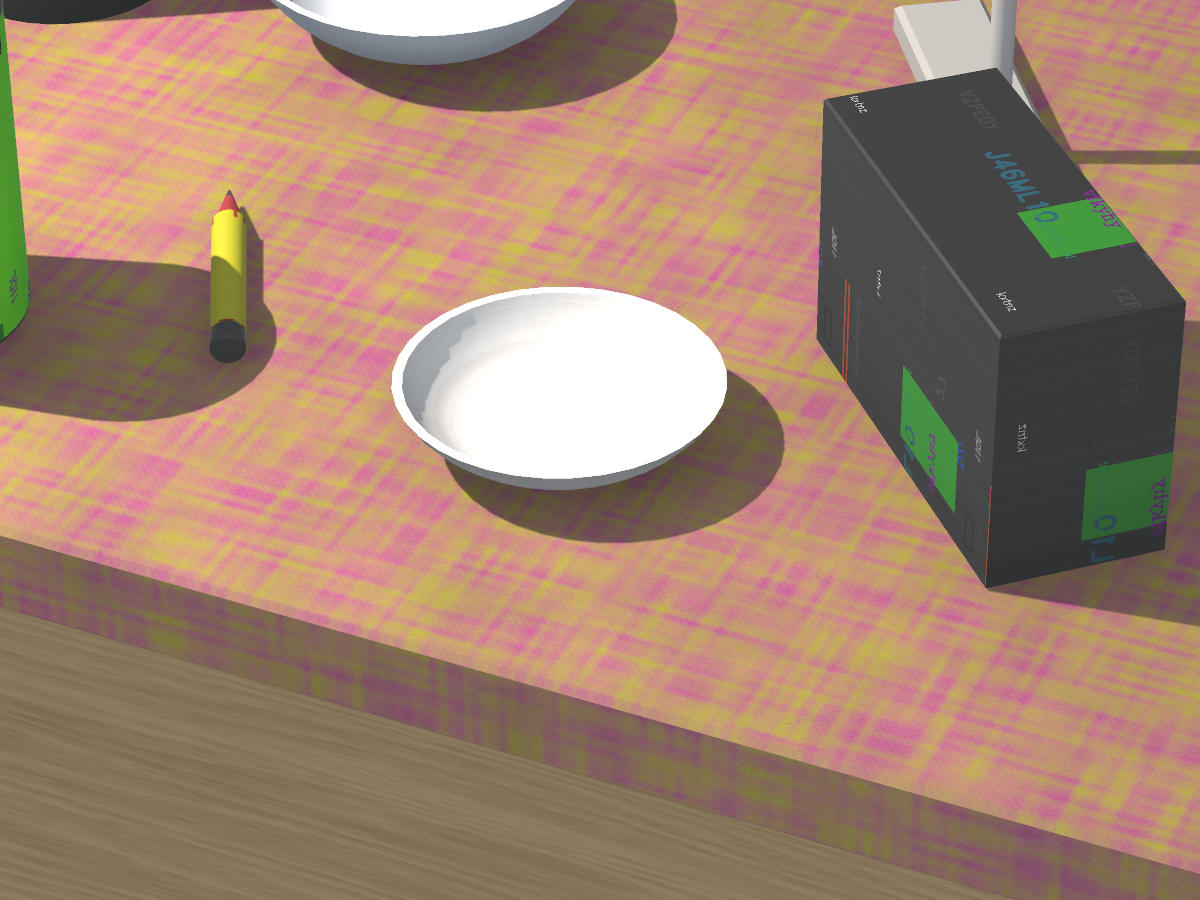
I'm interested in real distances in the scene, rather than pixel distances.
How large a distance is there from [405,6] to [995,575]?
35.8cm

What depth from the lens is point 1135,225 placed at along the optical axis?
1.383 metres

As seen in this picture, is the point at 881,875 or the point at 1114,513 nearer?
the point at 1114,513

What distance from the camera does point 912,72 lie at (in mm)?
1458

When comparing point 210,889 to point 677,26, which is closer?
point 677,26

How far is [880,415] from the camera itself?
129.0 cm

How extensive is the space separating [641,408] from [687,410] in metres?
0.016

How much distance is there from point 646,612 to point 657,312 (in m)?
0.121

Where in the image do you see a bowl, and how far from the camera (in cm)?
(559, 386), 130.7 cm

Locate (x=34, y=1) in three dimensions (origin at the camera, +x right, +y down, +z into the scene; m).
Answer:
(-0.187, -0.149, 1.481)

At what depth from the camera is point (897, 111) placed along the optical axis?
4.189 ft

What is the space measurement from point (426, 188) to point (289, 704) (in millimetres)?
948

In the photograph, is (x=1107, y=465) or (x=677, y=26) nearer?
(x=1107, y=465)

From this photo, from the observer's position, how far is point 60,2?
1.481m

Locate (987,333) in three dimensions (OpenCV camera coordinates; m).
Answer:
(0.103, -0.031, 1.192)

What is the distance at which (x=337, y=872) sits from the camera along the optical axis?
221.2cm

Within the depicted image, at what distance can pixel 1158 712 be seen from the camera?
1190 mm

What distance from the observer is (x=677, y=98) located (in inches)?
56.92
